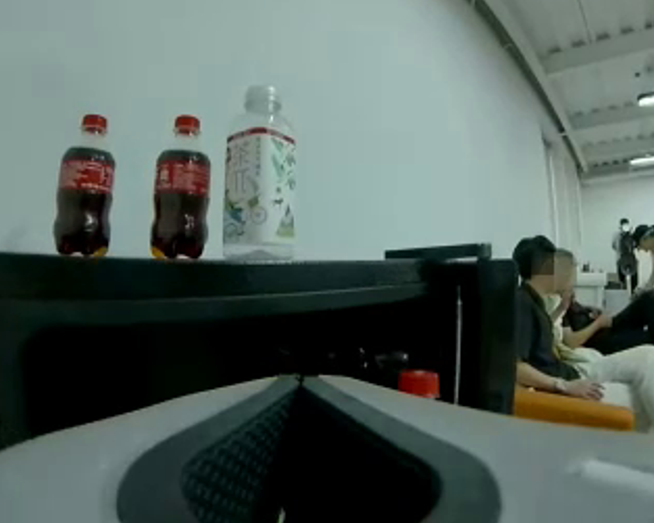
distance camera the pale bottle seen at (261, 180)
Round it.
Answer:
roughly 27cm
What's the distance to the surface at (350, 198) from the camera position? Round it.
Answer:
roughly 84cm
Give me the range from the camera to the surface at (492, 203). Round it.
Answer:
roughly 160cm
Depth of the surface at (190, 321) from the viewer? Round it.
Answer:
roughly 16cm
Tell me the distance from the viewpoint to the surface at (396, 219). Round it.
Answer:
roughly 98cm
nearer the camera? the surface at (336, 186) or the surface at (473, 180)
Answer:
the surface at (336, 186)
Measure the surface at (473, 180) to the pale bottle seen at (261, 180), straight line. Round it.
Answer:
roughly 142cm
Estimate, in the real 3D scene, the distance from the surface at (350, 198) to the surface at (190, 321). Round it.
Answer:
roughly 73cm
